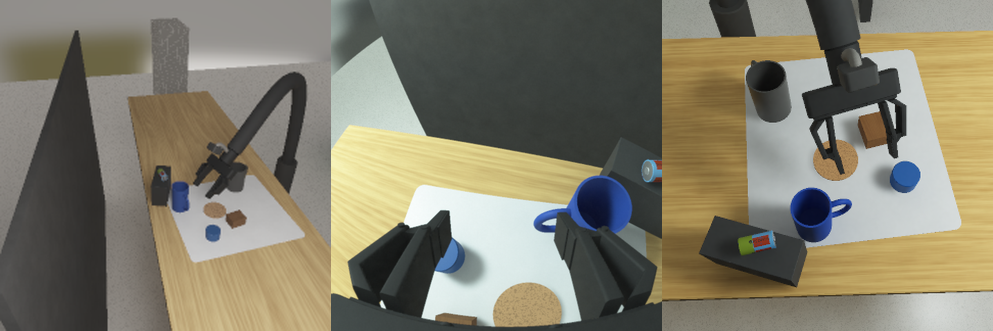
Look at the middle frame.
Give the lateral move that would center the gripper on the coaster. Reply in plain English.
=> Something like 3.0cm to the right.
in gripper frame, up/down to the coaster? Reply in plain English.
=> Shift 14.6cm down to line up.
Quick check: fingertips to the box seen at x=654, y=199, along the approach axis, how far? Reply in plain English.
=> Close to 6.0cm.
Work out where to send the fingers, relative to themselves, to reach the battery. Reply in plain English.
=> Roughly 17.8cm to the right, 3.0cm up and 4.7cm forward.
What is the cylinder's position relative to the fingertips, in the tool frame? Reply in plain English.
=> 6.4cm to the left, 8.5cm down and 7.2cm forward in the gripper frame.
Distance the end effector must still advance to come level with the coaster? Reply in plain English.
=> The coaster: 4.8cm.
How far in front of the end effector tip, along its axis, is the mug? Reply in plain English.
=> Approx. 10.9cm.
